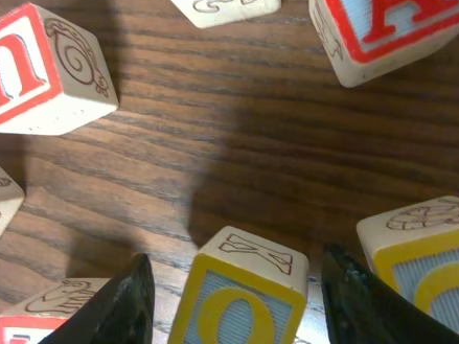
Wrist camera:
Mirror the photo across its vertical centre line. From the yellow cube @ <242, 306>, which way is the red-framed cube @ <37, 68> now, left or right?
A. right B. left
A
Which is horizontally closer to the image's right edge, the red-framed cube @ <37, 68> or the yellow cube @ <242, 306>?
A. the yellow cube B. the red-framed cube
A
